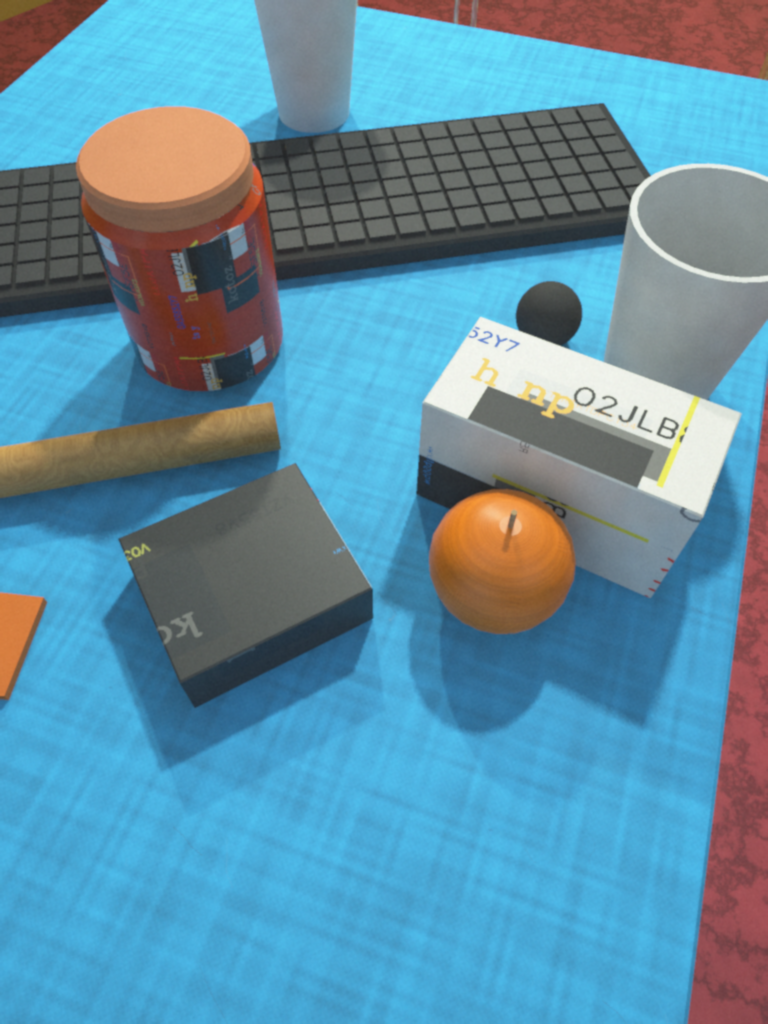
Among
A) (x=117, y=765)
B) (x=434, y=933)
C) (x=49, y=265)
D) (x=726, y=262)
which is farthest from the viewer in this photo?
(x=49, y=265)

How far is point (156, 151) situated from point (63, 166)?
0.206 meters

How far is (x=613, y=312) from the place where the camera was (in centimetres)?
39.1

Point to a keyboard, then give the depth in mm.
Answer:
(361, 200), 494 mm

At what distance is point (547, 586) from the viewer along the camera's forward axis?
1.019 ft

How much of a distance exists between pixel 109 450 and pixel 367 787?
0.199m

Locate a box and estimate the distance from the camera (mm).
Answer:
(247, 582), 328 mm

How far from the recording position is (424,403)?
1.086 ft

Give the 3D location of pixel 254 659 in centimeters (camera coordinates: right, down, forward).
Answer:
(-5.4, 6.1, 32.2)

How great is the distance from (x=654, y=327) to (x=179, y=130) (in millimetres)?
237

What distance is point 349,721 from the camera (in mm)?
327

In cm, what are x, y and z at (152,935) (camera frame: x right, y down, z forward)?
(-8.5, 15.5, 28.4)

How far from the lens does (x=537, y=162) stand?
1.690 feet

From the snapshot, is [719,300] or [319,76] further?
[319,76]

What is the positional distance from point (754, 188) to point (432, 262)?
0.189 m

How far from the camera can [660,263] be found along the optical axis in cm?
33.2

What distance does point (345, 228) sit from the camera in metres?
0.477

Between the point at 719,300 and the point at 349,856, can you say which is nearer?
the point at 349,856

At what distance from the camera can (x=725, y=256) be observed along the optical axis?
1.281ft
